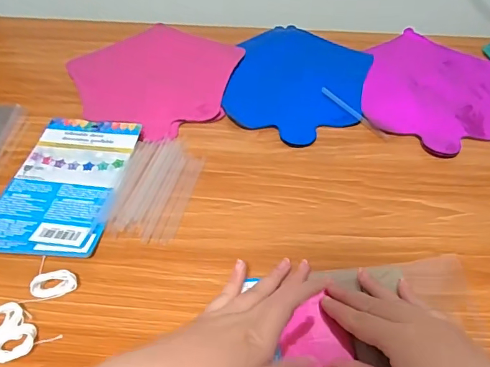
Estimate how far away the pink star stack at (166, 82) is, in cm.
56.8
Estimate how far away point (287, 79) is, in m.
0.564
